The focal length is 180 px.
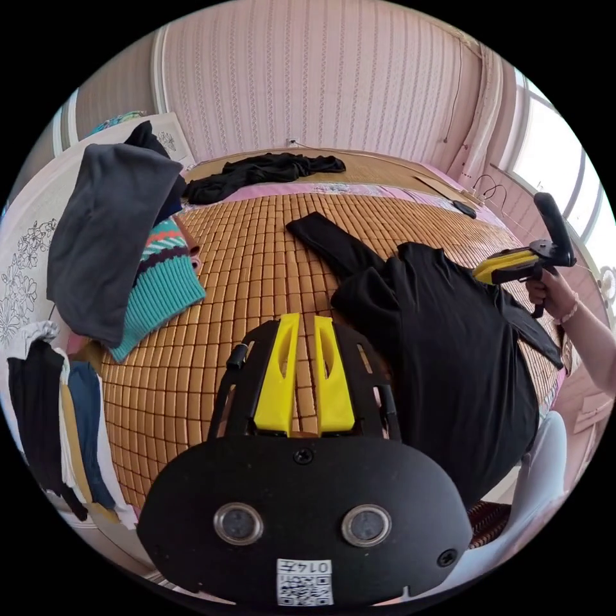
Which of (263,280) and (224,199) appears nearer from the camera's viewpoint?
(263,280)

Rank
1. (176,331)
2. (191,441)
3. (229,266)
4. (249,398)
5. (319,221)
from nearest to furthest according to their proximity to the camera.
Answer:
(249,398) < (191,441) < (176,331) < (229,266) < (319,221)

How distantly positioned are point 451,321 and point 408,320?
0.114 meters

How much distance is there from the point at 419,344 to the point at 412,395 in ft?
0.295

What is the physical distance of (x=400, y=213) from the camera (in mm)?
531

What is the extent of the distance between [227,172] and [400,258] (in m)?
0.785

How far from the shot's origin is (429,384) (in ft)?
0.795

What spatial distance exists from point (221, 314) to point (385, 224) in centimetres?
50.4

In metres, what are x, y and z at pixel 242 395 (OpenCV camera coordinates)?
(-0.029, 0.034, 0.068)

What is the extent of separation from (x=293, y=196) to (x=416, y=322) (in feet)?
1.802

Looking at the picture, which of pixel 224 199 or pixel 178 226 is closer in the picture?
pixel 178 226

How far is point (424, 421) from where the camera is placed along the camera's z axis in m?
0.213

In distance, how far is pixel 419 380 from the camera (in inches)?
9.57

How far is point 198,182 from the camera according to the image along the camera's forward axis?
1.786 feet

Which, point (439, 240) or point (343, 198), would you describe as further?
point (343, 198)

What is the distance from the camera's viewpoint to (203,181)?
1.789ft

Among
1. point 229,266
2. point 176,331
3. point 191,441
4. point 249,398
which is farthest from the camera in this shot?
point 229,266

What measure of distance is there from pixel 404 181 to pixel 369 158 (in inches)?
17.39

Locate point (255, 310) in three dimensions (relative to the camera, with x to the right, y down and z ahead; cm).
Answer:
(-9.7, -0.5, 30.9)

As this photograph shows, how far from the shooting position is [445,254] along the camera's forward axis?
0.432 metres

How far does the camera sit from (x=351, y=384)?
7.5cm

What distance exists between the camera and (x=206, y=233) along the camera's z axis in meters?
0.436

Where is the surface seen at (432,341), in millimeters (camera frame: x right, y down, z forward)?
(221, 50, 283)
